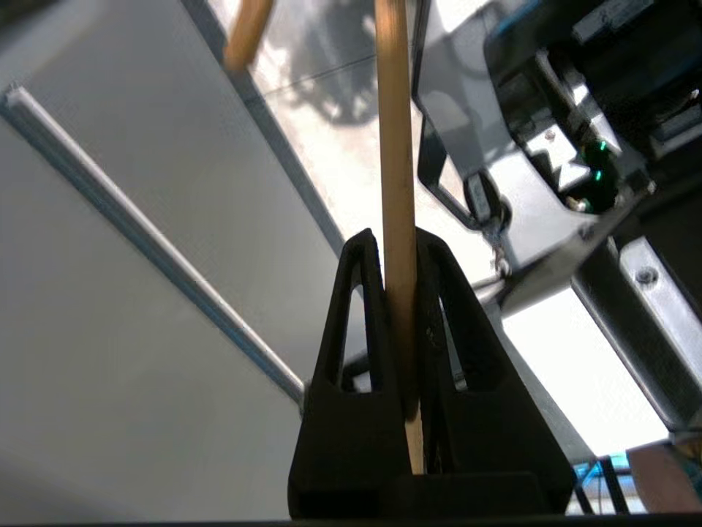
depth of the surface at [605, 99] (centimeters):
57
depth of the surface at [118, 246] (centimeters):
44
depth of the surface at [293, 143] (centimeters):
90
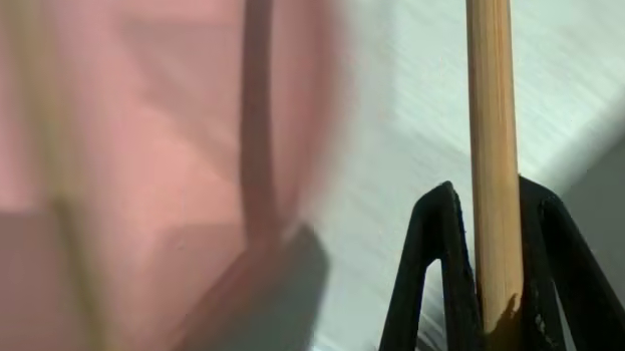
depth of the surface at [19, 258] (centimeters):
19
depth of the surface at [137, 154] (centimeters):
20
depth of the surface at [99, 118] (centimeters):
21
